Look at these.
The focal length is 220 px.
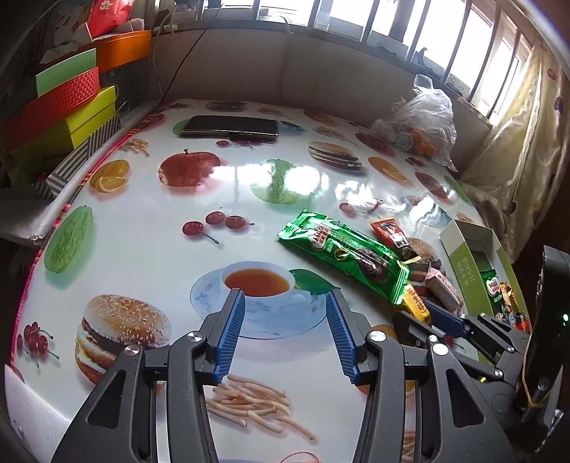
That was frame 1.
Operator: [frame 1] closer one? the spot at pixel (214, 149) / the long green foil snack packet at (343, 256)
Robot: long green foil snack packet at (343, 256)
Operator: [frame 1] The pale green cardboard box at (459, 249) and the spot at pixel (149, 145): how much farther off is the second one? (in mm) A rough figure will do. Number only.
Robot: 56
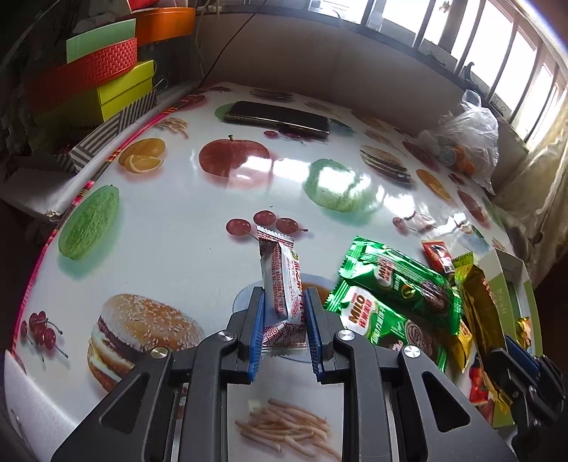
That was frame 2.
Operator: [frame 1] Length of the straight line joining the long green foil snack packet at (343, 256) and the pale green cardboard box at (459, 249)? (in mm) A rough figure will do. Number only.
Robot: 179
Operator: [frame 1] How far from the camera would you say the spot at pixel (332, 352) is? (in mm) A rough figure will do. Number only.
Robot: 151
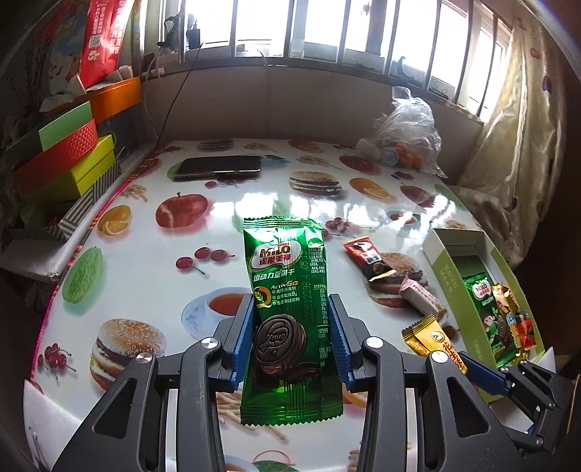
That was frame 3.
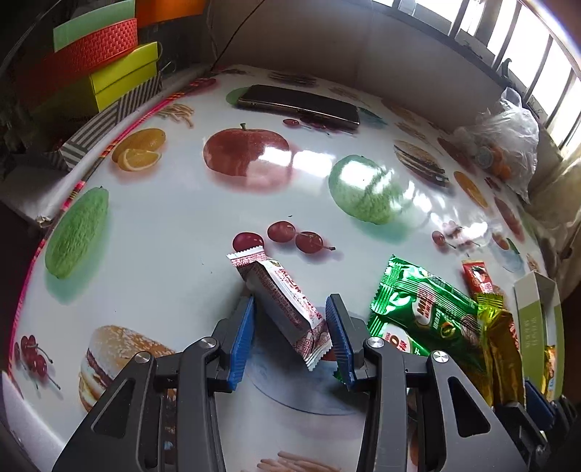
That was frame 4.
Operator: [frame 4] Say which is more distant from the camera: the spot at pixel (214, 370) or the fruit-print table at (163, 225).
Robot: fruit-print table at (163, 225)
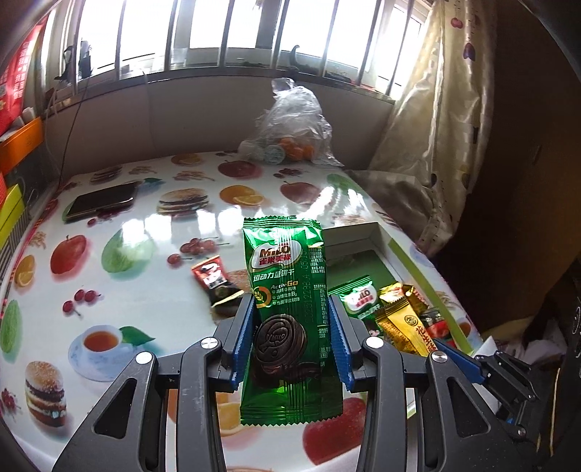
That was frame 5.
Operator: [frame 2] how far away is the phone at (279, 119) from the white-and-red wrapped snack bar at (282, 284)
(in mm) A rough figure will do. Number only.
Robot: 279
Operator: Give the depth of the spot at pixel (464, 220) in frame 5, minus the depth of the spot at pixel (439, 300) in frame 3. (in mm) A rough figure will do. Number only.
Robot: 429
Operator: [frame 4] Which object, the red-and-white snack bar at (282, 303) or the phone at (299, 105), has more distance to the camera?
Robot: phone
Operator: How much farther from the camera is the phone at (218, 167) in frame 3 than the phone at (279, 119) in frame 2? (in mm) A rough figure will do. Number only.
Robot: 80
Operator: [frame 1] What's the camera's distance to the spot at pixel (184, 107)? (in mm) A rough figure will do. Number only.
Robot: 383
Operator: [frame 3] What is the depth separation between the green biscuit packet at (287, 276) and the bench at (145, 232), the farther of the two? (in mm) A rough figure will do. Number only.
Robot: 142
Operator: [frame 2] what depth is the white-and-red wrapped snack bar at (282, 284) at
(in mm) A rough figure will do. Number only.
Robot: 112
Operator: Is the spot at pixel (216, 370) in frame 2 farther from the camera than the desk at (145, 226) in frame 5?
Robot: No.
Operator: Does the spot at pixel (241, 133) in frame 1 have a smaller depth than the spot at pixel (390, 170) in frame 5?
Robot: Yes.
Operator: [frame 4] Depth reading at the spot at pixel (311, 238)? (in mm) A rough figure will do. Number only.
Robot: 158
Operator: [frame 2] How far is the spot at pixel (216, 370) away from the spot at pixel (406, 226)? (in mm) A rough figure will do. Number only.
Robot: 240
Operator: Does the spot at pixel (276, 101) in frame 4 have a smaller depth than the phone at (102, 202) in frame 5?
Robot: Yes.
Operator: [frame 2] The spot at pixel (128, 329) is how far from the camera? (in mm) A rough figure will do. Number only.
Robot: 116
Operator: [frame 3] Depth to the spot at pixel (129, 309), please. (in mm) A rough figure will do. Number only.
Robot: 185
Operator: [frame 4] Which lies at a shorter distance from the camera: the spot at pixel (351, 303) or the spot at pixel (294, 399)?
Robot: spot at pixel (294, 399)
